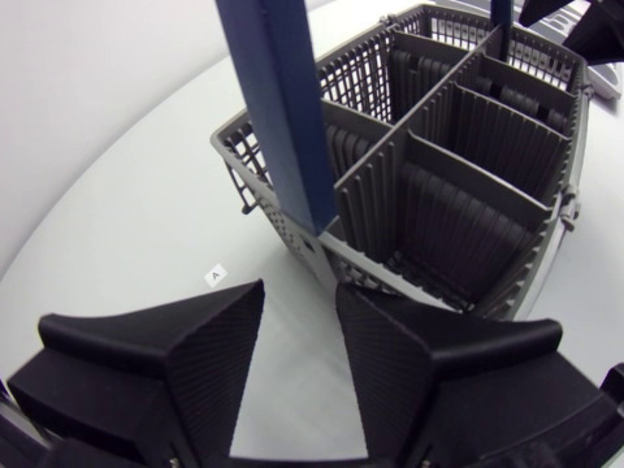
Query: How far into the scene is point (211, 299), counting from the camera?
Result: about 0.079 m
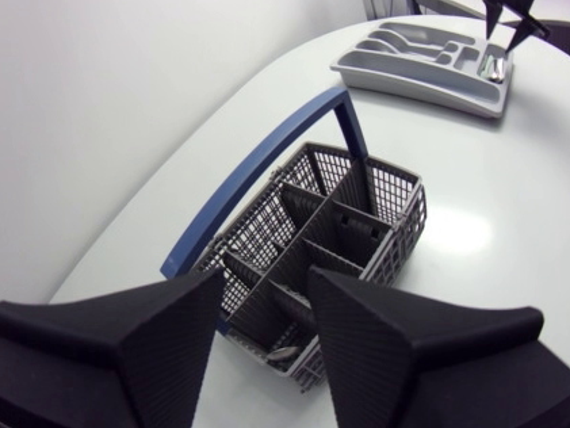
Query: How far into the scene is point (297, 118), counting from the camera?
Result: about 0.220 m
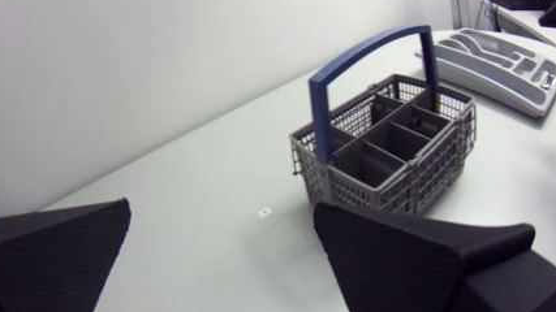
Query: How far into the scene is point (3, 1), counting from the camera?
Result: about 0.359 m
